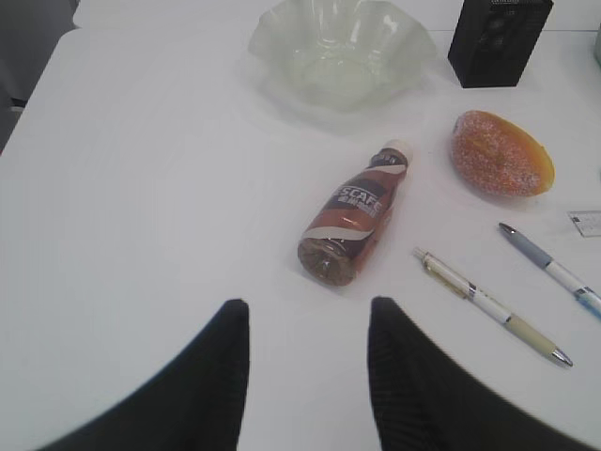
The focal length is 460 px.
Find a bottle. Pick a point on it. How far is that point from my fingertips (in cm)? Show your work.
Where the fingertips would meet: at (309, 331), depth ≈ 12.0 cm
Bottle: at (357, 212), depth ≈ 38.7 cm
Ahead = object depth − fingertip depth = 38.7 − 12.0 = 26.7 cm
Right of the fingertips ≈ 4.5 cm
Down from the fingertips ≈ -2.9 cm
Distance = √(ahead² + right² + down²) = √(26.7² + 4.5² + (-2.9)²) = 27.2 cm
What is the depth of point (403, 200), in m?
0.476
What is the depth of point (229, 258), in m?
0.426
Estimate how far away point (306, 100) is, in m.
0.570
